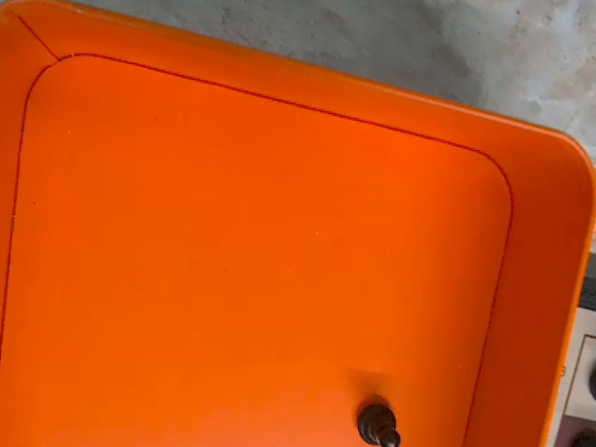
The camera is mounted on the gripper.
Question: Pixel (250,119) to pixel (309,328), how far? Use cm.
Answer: 7.5

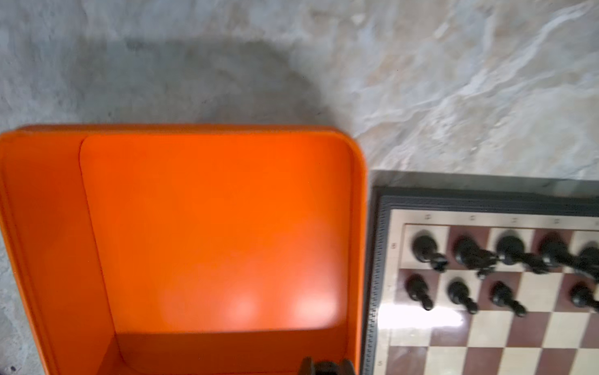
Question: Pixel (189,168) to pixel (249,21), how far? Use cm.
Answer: 9.5

